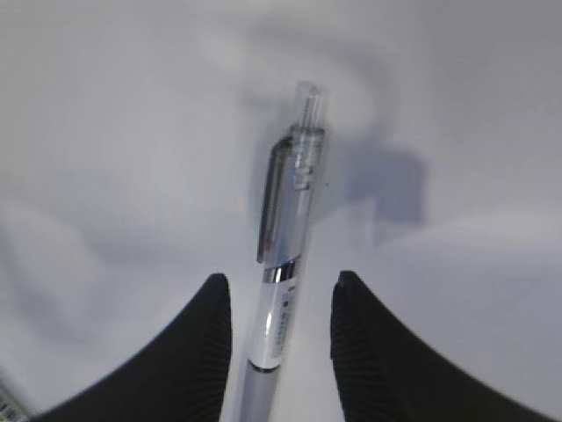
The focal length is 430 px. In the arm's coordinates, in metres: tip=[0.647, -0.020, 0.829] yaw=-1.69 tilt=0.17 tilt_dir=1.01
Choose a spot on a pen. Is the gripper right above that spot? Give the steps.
Pen: at (286, 264)
Where the gripper would land: (287, 249)
Offset right in the image ≈ 0.001 m
Offset up in the image ≈ -0.006 m
Image right, in the arm's axes = (cos(yaw), sin(yaw)) = (cos(-1.69), sin(-1.69)) = (-0.119, -0.993)
Image up, in the arm's axes = (-sin(yaw), cos(yaw)) = (0.993, -0.119)
Move = offset right × image right + offset up × image up = 0.001 × (-0.119, -0.993) + (-0.006) × (0.993, -0.119) = (-0.006, 0.000) m
New position = tip + move = (0.647, -0.020) + (-0.006, 0.000) = (0.641, -0.020) m
Length of the move = √((-0.006)² + 0.000²) = 0.006 m
Lined up (within 0.02 m)? 0.006 < 0.02, so yes
